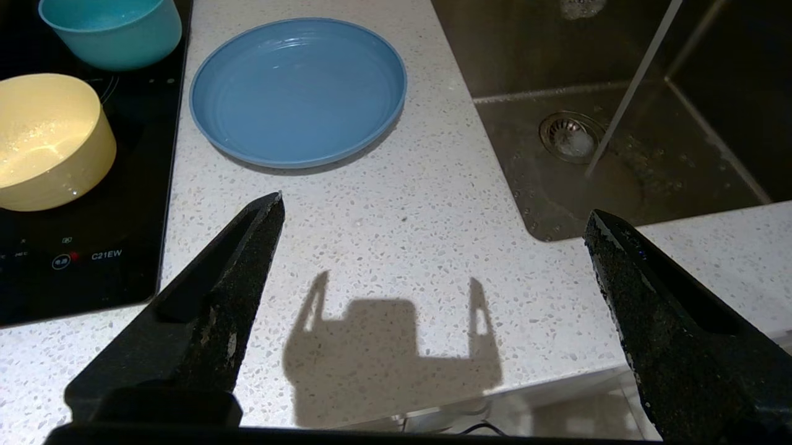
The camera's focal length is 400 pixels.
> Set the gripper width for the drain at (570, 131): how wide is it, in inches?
Roughly 4 inches
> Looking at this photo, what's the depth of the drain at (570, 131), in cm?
Roughly 71 centimetres
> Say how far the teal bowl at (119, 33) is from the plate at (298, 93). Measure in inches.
Roughly 7 inches
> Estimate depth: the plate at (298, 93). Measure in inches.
Roughly 16 inches
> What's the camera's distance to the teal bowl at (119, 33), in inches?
Roughly 15 inches
